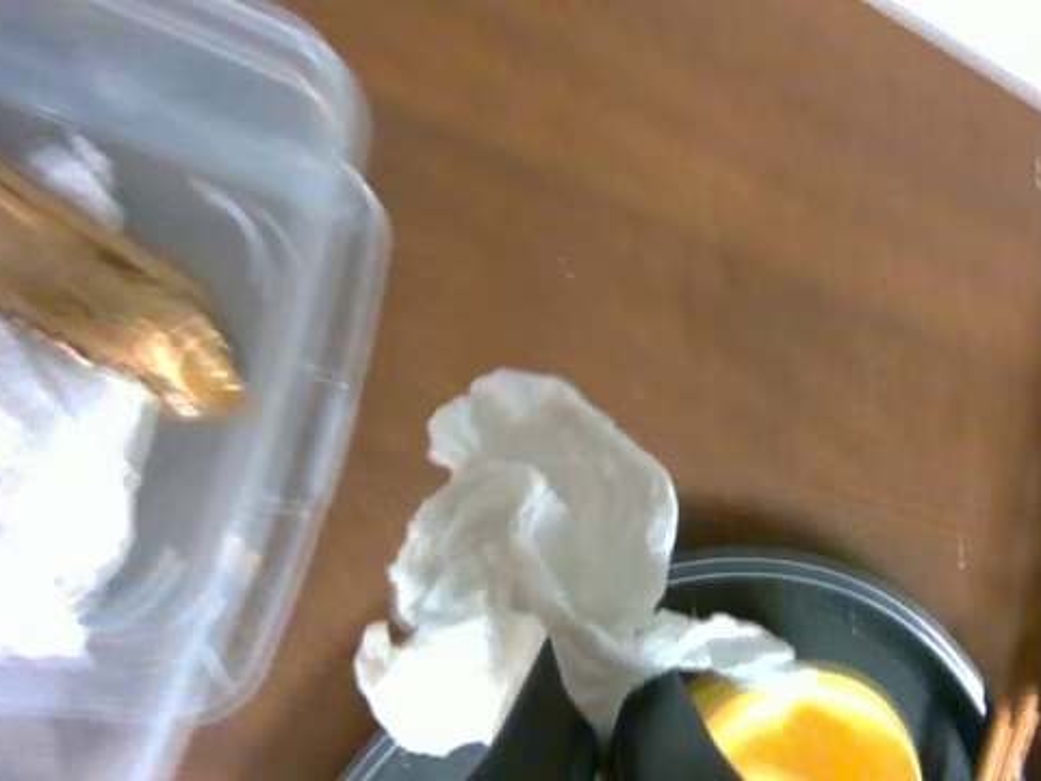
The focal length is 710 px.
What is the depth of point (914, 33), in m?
0.350
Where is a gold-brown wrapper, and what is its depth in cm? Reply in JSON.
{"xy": [57, 272], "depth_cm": 19.8}
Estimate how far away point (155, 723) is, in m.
0.229
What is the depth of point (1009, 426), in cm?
36.5
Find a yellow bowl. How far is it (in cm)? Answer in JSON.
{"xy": [814, 727], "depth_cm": 27.0}
